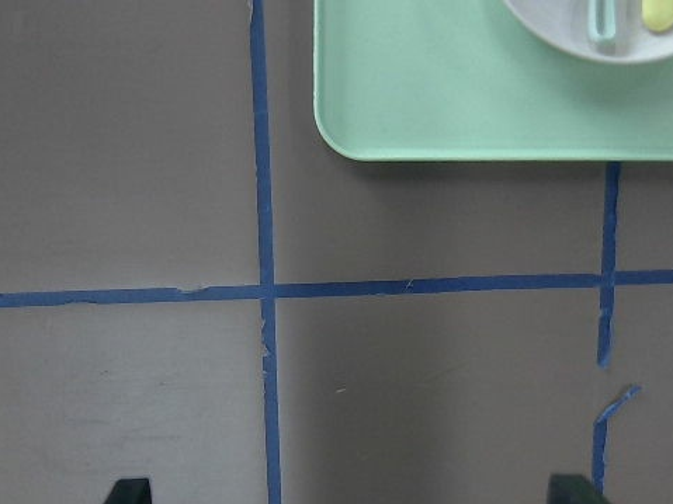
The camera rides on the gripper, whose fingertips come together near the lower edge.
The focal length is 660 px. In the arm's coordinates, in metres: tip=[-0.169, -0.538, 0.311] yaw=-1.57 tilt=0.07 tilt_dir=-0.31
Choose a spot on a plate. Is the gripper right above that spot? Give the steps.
Plate: at (559, 21)
Going straight down, the gripper lands at: (318, 329)
Offset right in the image ≈ 0.161 m
Offset up in the image ≈ 0.201 m
Image right, in the arm's axes = (cos(yaw), sin(yaw)) = (cos(-1.57), sin(-1.57)) = (0.001, -1.000)
Image up, in the arm's axes = (-sin(yaw), cos(yaw)) = (1.000, 0.001)
Move = offset right · image right + offset up · image up = 0.161 · (0.001, -1.000) + 0.201 · (1.000, 0.001) = (0.201, -0.161) m
Goal = tip + move = (-0.169, -0.538) + (0.201, -0.161) = (0.032, -0.699) m
Distance to move = √(0.201² + (-0.161)²) = 0.258 m
Lined up (within 0.02 m)? 0.258 ≥ 0.02, so no
